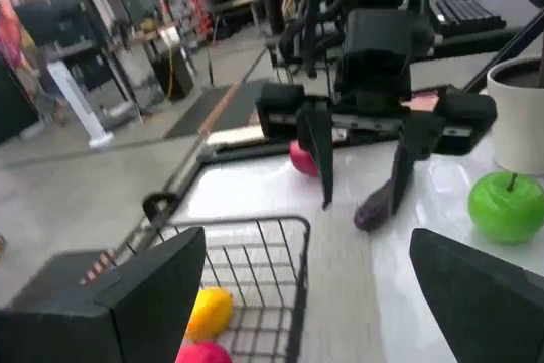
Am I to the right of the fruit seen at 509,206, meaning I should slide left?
no
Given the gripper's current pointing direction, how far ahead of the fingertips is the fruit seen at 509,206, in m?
0.228
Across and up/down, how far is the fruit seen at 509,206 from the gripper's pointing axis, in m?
right 0.240, down 0.087
